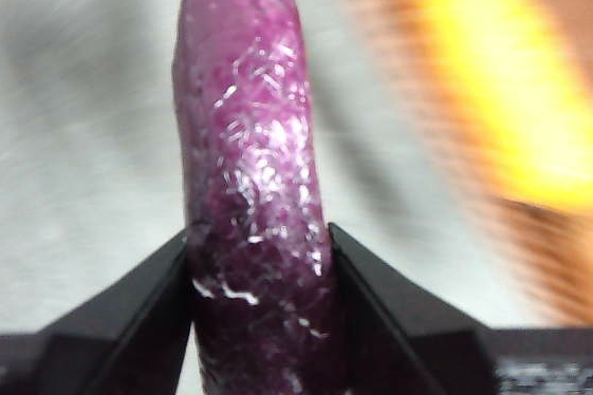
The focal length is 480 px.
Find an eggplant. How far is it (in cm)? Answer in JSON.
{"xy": [267, 316], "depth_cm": 9.2}
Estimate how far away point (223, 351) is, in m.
0.077
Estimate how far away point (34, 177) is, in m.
0.309
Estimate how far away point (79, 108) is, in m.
0.330
